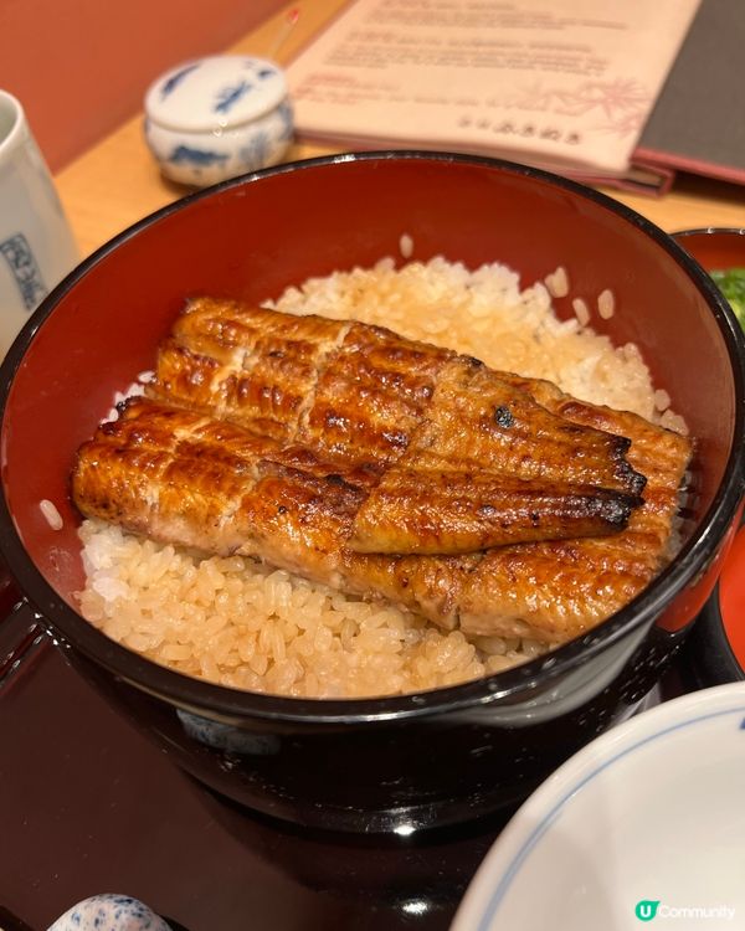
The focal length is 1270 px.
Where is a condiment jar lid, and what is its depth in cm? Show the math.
Pixel: (215, 93)
Endpoints: (145, 106), (284, 81)
Apparent span = √((284 - 145)² + (106 - 81)²) = 141 px
Physical span ≈ 5.4 cm
Distance = focal length × physical span / apparent span = 1270 × 5.4 / 141 = 48.6 cm
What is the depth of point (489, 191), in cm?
38.7
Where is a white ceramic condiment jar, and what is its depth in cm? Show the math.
Pixel: (219, 118)
Endpoints: (145, 138), (288, 99)
Apparent span = √((288 - 145)² + (138 - 99)²) = 148 px
Physical span ≈ 5.7 cm
Distance = focal length × physical span / apparent span = 1270 × 5.7 / 148 = 48.9 cm
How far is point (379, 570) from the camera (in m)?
0.318
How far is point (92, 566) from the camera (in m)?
0.354
